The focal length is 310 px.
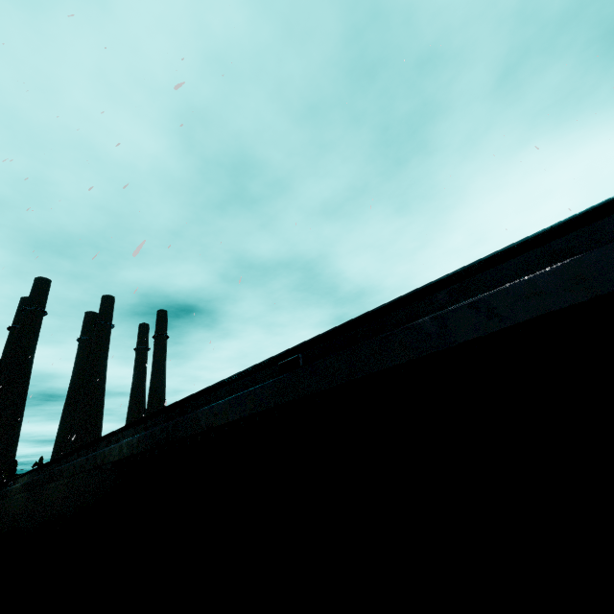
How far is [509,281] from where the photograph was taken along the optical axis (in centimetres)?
92

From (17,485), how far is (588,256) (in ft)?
19.3

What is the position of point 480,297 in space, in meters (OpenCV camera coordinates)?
(0.51, -0.03, 0.91)

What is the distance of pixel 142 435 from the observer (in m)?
2.07

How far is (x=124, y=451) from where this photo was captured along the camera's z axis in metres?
2.18

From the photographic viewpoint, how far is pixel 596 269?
0.76m

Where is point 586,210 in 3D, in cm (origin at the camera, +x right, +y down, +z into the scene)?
(73, -25, 80)

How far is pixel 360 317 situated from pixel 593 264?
2.19 feet

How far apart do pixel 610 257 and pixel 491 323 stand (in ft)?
0.98

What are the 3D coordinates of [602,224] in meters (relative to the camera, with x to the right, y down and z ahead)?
(0.78, -0.22, 0.81)

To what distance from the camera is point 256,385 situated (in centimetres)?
153

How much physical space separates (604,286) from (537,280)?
13 centimetres

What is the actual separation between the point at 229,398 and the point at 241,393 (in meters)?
0.09

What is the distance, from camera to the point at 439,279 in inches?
39.5

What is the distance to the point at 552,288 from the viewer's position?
2.64 feet

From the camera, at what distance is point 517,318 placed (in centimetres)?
84

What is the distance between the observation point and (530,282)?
0.84 m
